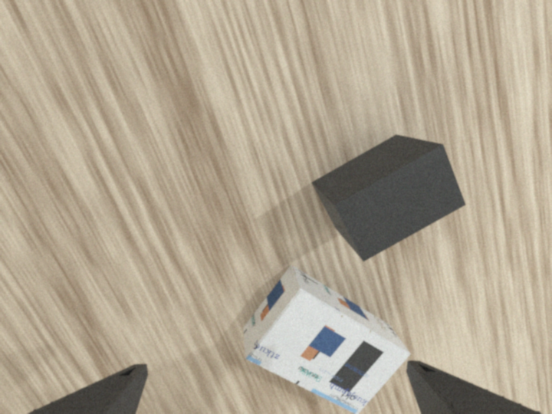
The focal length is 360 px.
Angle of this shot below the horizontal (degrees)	72
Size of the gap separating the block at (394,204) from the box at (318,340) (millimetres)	28
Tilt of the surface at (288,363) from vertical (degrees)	90
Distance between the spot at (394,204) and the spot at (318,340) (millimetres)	74
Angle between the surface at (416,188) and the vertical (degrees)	90
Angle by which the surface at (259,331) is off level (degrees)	90
